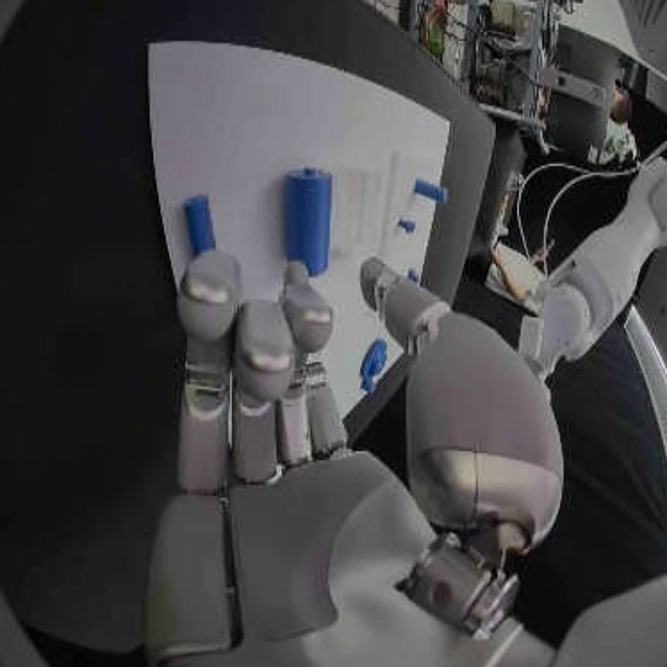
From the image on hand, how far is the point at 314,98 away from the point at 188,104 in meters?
0.087

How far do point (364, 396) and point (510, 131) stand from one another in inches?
55.46

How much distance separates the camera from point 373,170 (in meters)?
0.208

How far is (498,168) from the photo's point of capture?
98.3 cm

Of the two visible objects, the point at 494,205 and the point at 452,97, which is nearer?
the point at 452,97

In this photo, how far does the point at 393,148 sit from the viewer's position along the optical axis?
8.45 inches

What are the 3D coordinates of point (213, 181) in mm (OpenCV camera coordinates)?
(-71, -69, 118)

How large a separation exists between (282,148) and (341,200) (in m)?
0.070

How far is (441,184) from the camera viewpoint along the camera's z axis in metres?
0.339

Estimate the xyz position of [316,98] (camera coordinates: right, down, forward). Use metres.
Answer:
(-0.014, -0.132, 0.137)

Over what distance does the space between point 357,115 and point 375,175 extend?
0.055m

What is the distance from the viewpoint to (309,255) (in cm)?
16.5

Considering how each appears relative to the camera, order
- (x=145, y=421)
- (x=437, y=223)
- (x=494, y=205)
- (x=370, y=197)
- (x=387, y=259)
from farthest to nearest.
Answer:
1. (x=494, y=205)
2. (x=437, y=223)
3. (x=387, y=259)
4. (x=370, y=197)
5. (x=145, y=421)

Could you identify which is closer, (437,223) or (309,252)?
(309,252)

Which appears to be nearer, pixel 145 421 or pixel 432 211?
pixel 145 421

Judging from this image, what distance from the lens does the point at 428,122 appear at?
24.4cm

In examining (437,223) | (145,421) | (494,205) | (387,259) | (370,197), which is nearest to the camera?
(145,421)

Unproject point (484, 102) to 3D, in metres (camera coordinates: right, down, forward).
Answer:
(0.770, -0.959, 0.849)

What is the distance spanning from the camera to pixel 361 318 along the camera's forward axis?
0.989 ft

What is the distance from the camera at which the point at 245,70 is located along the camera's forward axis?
0.324ft

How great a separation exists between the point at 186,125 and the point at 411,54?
0.233 m

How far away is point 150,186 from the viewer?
0.316 ft

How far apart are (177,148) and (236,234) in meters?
0.057
